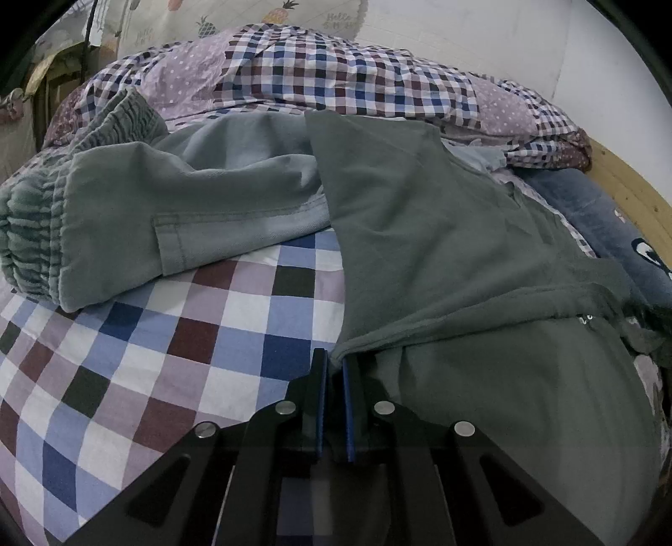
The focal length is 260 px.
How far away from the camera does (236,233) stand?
161 mm

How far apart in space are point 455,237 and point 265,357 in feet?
0.559

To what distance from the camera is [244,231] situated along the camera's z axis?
0.538 ft

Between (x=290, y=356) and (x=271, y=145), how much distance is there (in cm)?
17.2

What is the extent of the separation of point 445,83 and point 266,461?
76.1 cm

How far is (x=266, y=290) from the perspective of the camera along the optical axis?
144 millimetres

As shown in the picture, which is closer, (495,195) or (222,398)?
(222,398)

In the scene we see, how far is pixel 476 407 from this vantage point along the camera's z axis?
111 mm

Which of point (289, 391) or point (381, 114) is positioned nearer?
point (289, 391)

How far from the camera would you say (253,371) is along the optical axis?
0.362 feet

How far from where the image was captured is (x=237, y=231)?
162 mm

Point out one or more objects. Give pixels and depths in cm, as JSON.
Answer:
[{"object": "checked bedsheet", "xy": [177, 336], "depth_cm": 11.3}, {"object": "green T-shirt", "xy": [441, 235], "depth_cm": 18.8}]

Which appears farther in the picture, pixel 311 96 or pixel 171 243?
pixel 311 96

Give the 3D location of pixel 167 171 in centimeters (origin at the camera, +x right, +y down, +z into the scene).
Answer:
(-9.9, -7.3, 12.2)

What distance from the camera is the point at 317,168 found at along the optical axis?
7.65 inches

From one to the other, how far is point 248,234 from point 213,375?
3.80 inches

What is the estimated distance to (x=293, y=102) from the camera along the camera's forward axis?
46.6cm

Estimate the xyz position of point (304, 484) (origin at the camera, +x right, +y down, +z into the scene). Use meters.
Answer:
(-0.011, 0.076, 0.081)
